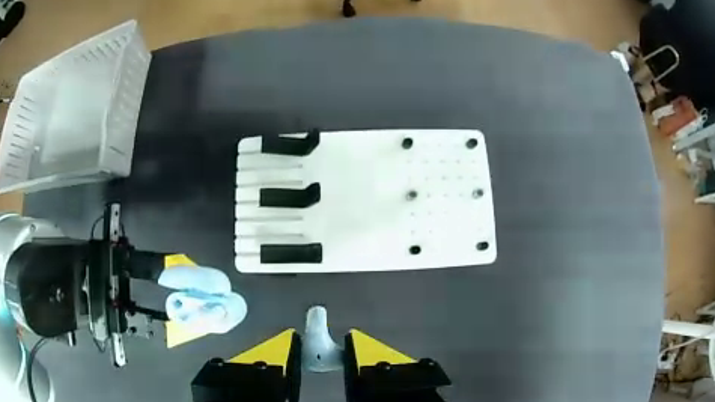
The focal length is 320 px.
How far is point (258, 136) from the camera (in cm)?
37.6
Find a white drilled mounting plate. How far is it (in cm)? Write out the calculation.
Pixel: (369, 229)
Opposite edges: (361, 131), (366, 269)
Size in pixels = √((366 − 361)² + (269 − 131)²) = 138 px
Physical size ≈ 15.7 cm
Distance = focal length × physical size ÷ size in pixels = 320 × 15.7 ÷ 138 = 36.4 cm
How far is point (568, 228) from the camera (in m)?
0.331
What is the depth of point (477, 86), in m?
0.364
